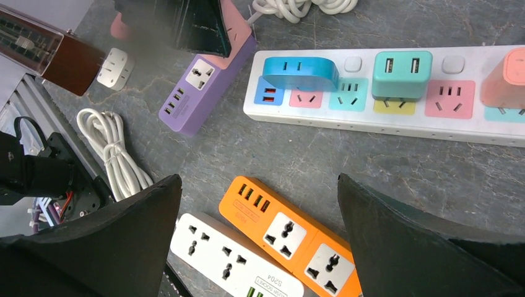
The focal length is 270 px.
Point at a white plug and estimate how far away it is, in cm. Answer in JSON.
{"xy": [119, 63], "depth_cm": 43.4}
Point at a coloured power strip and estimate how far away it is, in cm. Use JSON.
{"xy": [307, 247], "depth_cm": 24.7}
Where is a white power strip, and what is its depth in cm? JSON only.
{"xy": [219, 252], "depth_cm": 28.2}
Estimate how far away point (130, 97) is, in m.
0.43
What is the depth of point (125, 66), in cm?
43.1
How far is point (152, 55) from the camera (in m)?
0.43
